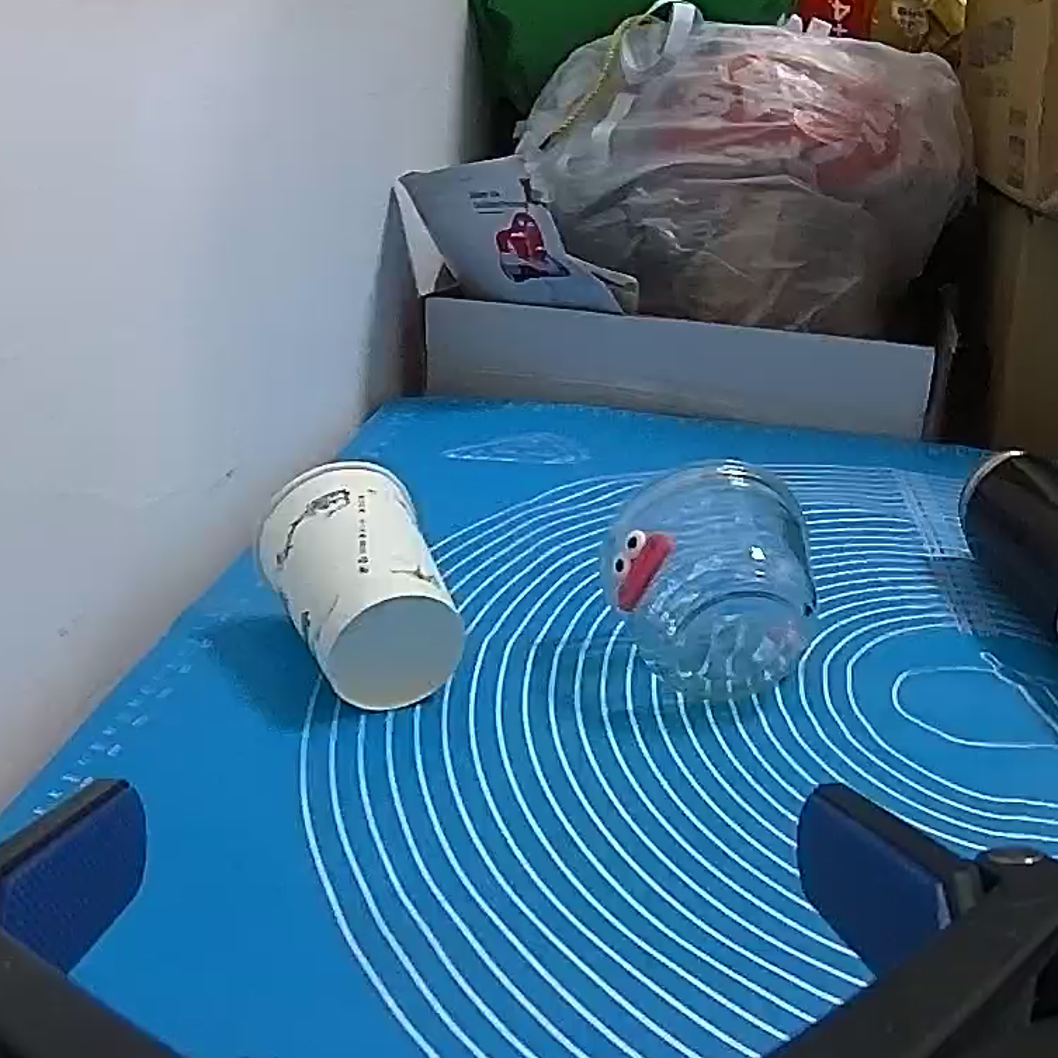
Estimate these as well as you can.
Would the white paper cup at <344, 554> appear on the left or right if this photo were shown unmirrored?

left

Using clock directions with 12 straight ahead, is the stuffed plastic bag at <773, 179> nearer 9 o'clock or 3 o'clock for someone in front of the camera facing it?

9 o'clock

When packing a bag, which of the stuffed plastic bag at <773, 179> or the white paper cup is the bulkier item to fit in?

the stuffed plastic bag

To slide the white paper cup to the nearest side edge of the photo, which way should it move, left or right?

left

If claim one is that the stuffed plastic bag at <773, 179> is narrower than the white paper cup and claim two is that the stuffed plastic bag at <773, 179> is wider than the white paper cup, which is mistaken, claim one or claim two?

claim one

